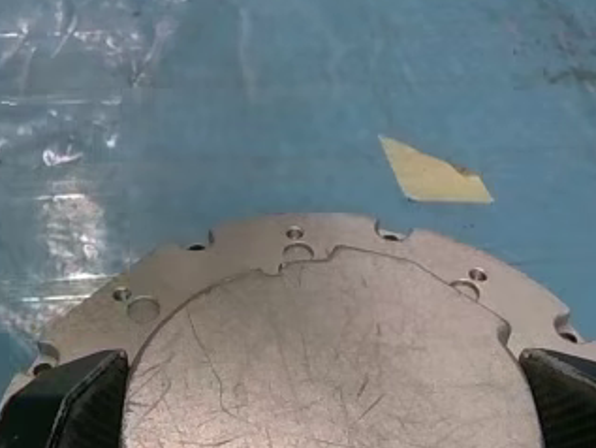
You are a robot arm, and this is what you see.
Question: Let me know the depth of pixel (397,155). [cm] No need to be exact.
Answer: 22

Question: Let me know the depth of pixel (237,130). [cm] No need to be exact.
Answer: 21

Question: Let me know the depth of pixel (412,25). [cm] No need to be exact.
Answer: 27

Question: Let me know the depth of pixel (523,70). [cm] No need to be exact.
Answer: 26

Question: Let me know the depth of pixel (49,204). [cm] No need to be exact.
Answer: 18

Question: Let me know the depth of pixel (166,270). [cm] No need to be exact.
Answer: 12

